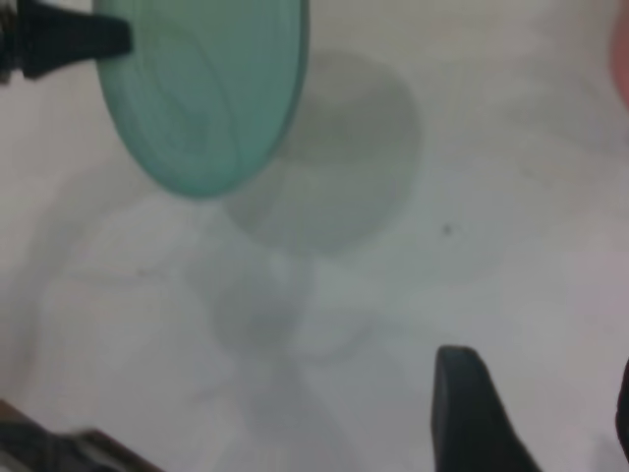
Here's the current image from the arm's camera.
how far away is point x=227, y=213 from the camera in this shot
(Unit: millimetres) 549 mm
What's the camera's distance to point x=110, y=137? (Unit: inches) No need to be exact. 26 in
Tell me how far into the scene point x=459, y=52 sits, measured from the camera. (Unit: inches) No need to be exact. 19 in
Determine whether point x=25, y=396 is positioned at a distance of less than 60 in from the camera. Yes
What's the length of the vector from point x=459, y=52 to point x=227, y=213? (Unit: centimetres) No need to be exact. 24 cm
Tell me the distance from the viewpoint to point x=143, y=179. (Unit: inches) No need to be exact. 24 in
